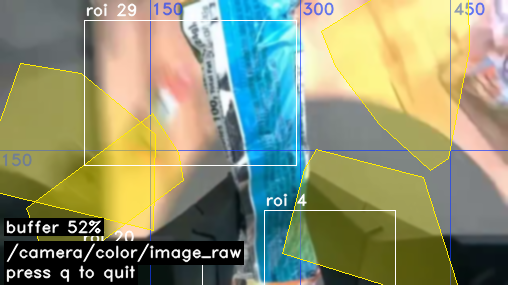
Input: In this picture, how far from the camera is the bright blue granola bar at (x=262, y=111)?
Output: About 3.2in
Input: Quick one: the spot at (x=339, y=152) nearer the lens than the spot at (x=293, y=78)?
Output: No
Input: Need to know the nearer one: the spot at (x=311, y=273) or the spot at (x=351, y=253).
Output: The spot at (x=351, y=253)
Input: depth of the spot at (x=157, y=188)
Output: About 11.6in
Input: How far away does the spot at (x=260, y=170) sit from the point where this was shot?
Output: About 3.3in
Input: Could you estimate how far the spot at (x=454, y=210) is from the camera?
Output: About 9.8in
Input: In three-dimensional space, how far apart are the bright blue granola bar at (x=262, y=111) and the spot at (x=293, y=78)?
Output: About 0.6in
